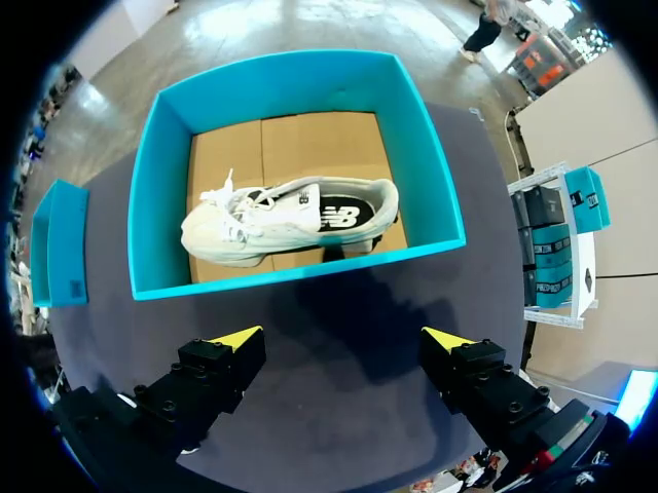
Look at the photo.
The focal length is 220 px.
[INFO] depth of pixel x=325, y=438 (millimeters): 295
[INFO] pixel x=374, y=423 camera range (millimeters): 310
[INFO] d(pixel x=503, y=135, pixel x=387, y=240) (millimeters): 2156
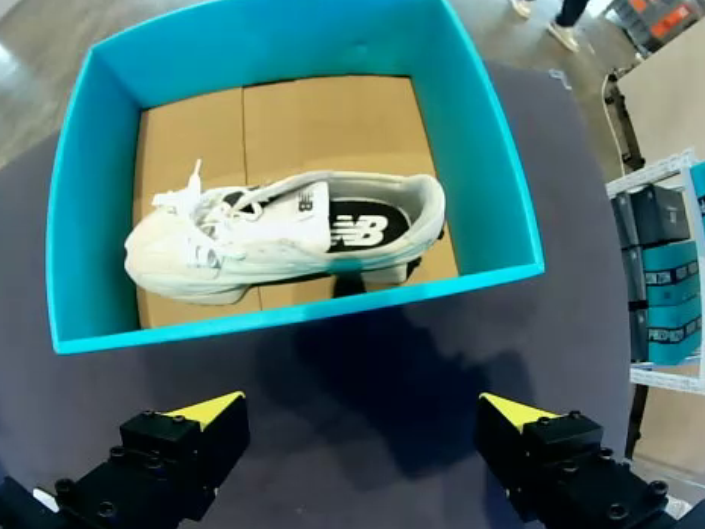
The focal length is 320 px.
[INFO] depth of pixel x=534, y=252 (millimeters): 203
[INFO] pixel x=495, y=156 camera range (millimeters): 232
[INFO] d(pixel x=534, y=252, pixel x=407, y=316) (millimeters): 157
